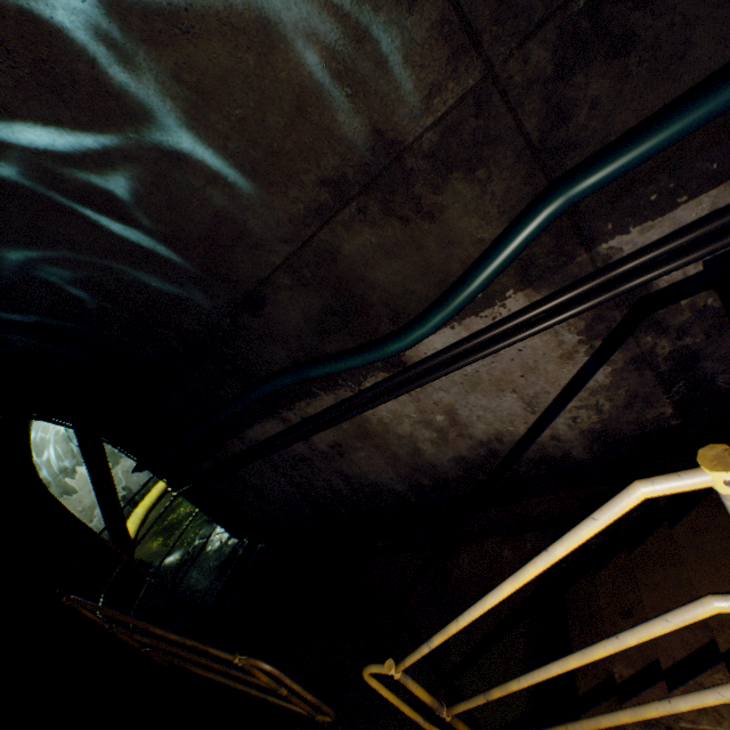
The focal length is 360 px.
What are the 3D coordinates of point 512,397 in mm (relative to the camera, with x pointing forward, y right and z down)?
(2496, 1010, 222)

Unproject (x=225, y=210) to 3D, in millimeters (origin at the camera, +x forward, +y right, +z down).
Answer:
(2055, -787, -870)

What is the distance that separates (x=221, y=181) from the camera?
1925mm

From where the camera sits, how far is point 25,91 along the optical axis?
1.46 m

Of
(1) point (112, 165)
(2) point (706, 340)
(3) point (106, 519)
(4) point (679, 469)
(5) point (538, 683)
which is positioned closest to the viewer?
(4) point (679, 469)

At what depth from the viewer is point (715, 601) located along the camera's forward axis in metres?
1.01

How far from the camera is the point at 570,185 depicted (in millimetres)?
1627

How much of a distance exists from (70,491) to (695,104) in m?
14.2

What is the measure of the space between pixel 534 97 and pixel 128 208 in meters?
2.09

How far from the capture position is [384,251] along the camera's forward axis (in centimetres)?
213

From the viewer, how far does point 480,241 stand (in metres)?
1.97

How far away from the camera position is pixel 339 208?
2008 mm

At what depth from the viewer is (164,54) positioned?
1450mm

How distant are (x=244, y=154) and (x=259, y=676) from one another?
12.2 feet

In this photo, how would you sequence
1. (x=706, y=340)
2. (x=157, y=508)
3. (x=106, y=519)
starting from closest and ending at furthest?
(x=706, y=340) < (x=106, y=519) < (x=157, y=508)

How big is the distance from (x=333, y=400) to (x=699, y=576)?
2.32m

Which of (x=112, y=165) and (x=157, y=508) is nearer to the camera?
(x=112, y=165)

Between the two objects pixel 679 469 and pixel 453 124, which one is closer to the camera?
pixel 679 469

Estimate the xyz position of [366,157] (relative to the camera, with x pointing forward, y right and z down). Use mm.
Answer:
(1812, 8, -1028)

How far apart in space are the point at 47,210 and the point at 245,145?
1.14 metres

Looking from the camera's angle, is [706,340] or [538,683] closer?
[706,340]

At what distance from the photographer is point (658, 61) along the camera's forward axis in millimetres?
1411

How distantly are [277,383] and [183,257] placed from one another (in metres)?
1.09
